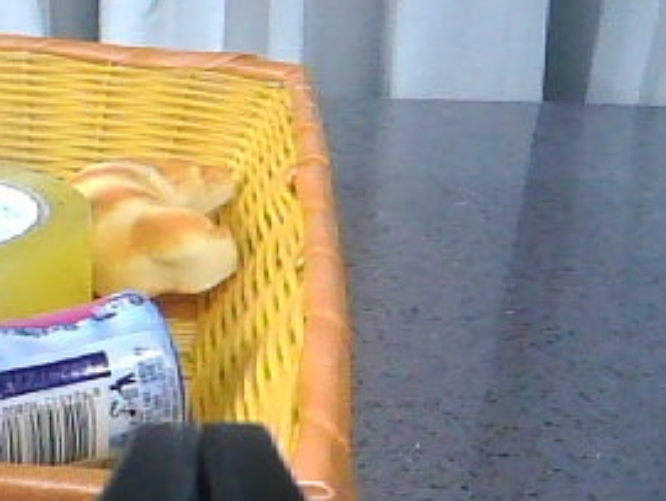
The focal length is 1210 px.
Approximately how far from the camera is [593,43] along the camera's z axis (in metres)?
0.79

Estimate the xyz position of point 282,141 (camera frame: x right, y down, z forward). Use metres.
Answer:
(-0.021, -0.045, 0.497)

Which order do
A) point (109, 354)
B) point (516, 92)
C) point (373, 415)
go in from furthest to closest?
point (516, 92)
point (373, 415)
point (109, 354)

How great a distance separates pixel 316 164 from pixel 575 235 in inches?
6.97

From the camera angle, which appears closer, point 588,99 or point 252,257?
point 252,257

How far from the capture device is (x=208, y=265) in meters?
0.42

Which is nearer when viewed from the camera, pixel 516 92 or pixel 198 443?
pixel 198 443

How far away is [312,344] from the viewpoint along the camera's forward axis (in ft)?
0.96

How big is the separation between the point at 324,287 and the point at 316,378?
0.194 ft

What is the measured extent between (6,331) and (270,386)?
0.07 metres

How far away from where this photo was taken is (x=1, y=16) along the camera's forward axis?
73.1 centimetres

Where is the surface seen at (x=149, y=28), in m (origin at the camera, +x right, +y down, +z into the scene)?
(-0.113, -0.138, 0.742)

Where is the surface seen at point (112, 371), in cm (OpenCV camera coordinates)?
(-5.7, 3.1, 31.2)

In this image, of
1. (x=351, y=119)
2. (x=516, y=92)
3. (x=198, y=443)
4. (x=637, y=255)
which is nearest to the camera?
(x=198, y=443)

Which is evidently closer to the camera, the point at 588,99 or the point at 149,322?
the point at 149,322

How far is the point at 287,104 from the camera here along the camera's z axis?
53.1 cm

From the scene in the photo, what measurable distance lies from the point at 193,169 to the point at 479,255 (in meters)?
0.13

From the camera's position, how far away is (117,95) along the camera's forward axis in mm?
569

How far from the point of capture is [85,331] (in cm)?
31.7

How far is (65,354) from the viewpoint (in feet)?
1.02

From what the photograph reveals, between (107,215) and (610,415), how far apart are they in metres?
0.18

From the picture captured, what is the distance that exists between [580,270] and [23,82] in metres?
0.27

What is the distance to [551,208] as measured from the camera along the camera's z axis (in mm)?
603
